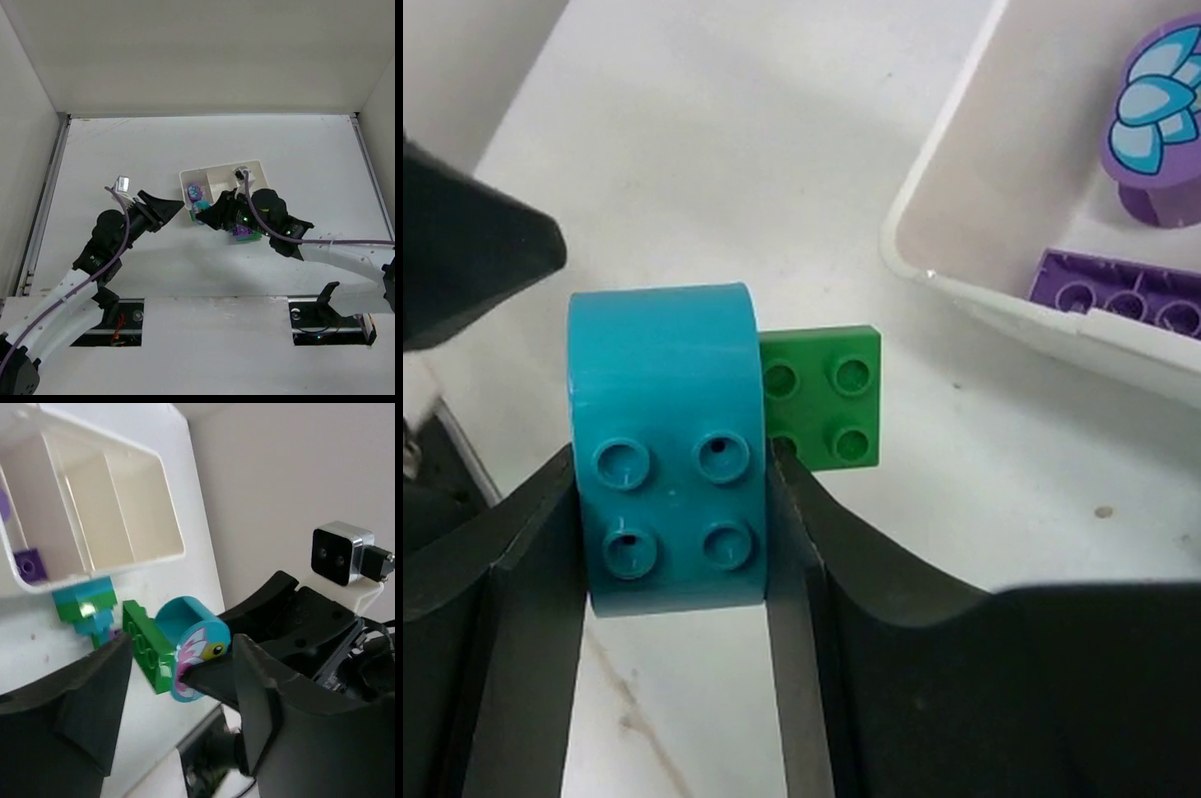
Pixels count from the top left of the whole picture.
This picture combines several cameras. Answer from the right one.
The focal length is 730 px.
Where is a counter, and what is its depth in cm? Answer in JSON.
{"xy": [720, 81], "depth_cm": 43.6}
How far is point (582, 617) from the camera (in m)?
0.123
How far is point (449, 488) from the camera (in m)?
0.484
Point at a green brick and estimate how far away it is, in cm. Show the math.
Location: (826, 391)
Edges: (819, 327), (828, 469)
Size in the image = √((828 - 819)² + (469 - 327)²) = 142 px
Actual size ≈ 2.9 cm
Depth = focal length · actual size / size in the image = 730 · 2.9 / 142 = 14.9 cm
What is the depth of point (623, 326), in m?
0.123
